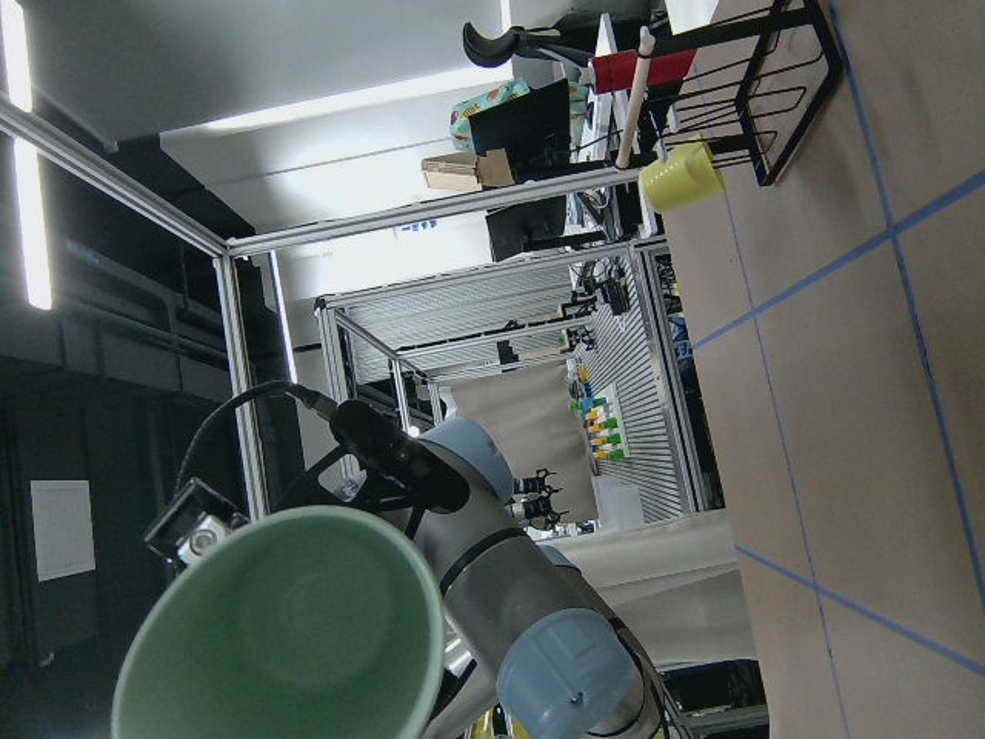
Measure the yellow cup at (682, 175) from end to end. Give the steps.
True span: about 8.0 cm
Edge pixels: (646, 192), (712, 163)
Apparent span = sqrt((712 - 646)^2 + (192 - 163)^2) = 72 px
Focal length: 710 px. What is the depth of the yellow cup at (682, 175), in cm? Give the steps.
Distance from the camera = focal length * true span / apparent span = 710 * 8.0 / 72 = 78.9 cm
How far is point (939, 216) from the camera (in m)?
0.573
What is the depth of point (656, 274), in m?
2.102
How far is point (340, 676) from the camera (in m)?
0.258
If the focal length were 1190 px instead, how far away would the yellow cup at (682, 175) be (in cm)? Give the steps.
Distance from the camera = focal length * true span / apparent span = 1190 * 8.0 / 72 = 132.2 cm
